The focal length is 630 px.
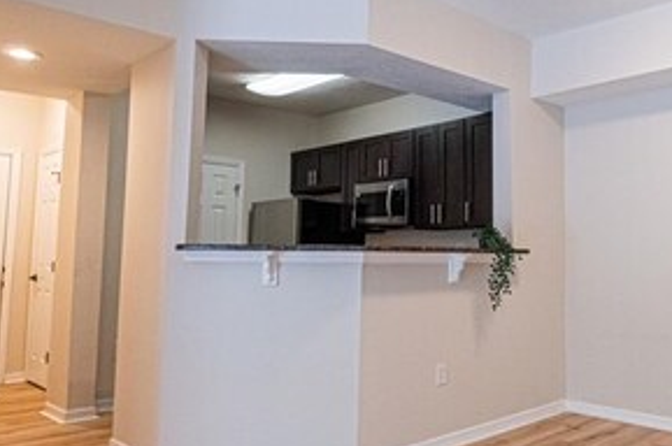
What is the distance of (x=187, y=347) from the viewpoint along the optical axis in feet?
11.2

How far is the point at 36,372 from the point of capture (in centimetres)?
609

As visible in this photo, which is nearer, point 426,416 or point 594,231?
point 426,416

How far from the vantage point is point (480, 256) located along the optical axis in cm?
370

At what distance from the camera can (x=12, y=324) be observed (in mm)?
6315

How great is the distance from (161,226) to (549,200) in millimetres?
2490

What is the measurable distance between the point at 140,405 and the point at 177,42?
1906 mm

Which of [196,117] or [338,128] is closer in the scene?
[196,117]

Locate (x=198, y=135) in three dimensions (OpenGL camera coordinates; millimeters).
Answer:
(-674, 462, -3565)

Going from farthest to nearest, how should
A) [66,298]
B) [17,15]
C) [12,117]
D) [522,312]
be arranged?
[12,117]
[66,298]
[522,312]
[17,15]

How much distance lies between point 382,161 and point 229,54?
6.59ft

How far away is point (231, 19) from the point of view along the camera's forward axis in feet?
11.5

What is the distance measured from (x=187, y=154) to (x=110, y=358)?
2077 mm

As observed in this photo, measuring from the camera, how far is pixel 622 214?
400cm

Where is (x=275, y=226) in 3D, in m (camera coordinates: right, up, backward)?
(-0.41, -0.02, -5.14)

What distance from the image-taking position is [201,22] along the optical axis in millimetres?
3541

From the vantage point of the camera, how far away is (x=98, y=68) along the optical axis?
413 cm

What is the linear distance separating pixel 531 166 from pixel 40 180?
4.41m

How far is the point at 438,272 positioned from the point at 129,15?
2069 millimetres

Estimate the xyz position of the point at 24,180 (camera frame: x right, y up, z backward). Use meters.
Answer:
(-2.67, 0.39, -6.43)

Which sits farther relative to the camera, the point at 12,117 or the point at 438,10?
the point at 12,117

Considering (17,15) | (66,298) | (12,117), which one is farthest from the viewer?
(12,117)

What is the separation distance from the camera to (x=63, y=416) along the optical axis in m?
4.72
